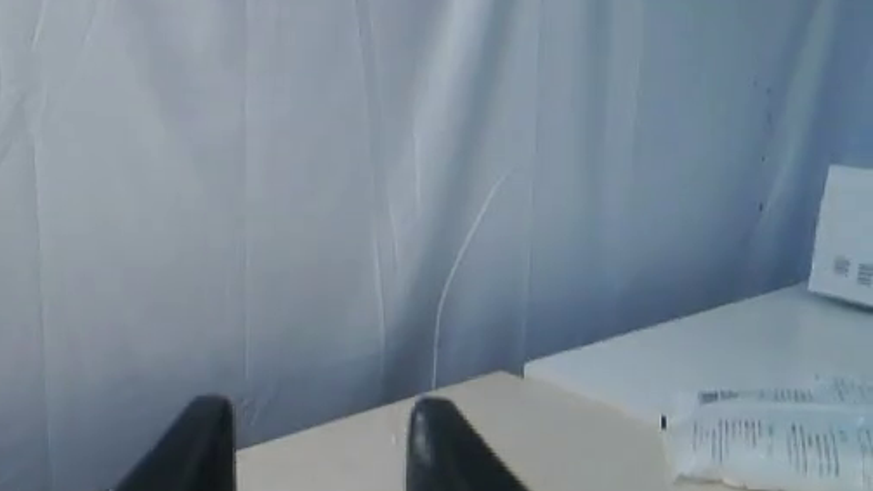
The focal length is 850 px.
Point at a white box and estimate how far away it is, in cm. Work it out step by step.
Position in the image: (849, 236)
Edges: (840, 165), (840, 301)
Apparent size = 301 - 165 = 136 px
True size ≈ 21.4 cm
Depth = focal length × true size / apparent size = 850 × 21.4 / 136 = 133.8 cm
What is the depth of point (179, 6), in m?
0.907
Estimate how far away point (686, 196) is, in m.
1.456
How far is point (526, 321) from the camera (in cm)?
130.2
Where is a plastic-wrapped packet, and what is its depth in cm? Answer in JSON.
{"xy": [778, 443], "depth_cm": 84.0}
